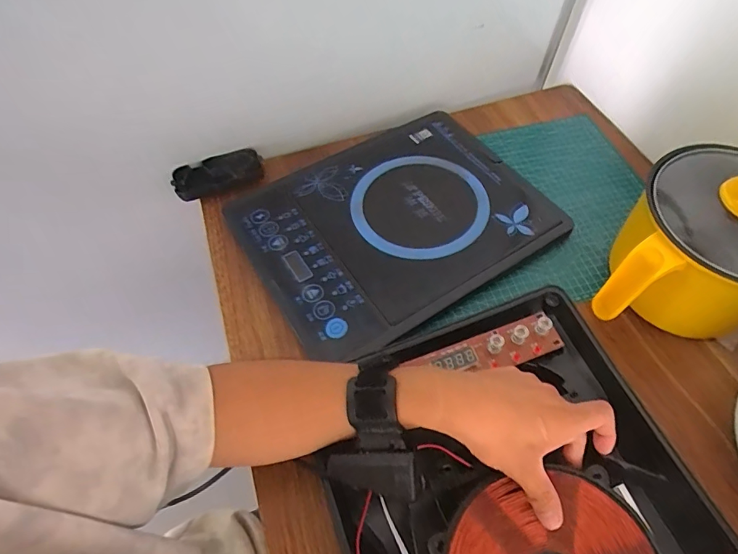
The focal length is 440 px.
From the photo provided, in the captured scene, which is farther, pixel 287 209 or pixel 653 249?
pixel 287 209

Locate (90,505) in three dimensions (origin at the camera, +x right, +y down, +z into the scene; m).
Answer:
(-0.163, 0.135, 0.281)

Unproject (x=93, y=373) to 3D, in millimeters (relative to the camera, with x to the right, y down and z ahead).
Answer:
(-198, 70, 344)

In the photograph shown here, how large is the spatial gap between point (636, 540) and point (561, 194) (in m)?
0.406

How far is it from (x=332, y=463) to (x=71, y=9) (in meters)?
0.353

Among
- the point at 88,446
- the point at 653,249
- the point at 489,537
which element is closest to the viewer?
the point at 88,446

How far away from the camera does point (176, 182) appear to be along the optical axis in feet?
2.029

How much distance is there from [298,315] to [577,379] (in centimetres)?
29.3

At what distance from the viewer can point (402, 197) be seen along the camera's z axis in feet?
1.844

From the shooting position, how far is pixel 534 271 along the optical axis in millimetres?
504

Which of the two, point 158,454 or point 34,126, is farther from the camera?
point 34,126

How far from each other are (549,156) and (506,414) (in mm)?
443

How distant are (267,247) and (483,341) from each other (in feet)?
0.915

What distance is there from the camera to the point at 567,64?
2.291 ft

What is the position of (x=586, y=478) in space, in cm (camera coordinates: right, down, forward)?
(17.2, 15.9, 33.0)

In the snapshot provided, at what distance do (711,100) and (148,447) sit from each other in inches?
26.72

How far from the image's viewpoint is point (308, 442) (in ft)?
1.088

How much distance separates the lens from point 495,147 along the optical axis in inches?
24.35

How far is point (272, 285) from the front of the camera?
51.5cm

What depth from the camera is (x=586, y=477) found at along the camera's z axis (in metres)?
0.330

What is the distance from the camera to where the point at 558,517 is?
0.309 m

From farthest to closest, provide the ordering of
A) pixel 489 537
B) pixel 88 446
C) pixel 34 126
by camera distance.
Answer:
pixel 34 126
pixel 489 537
pixel 88 446

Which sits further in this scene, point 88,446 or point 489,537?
point 489,537
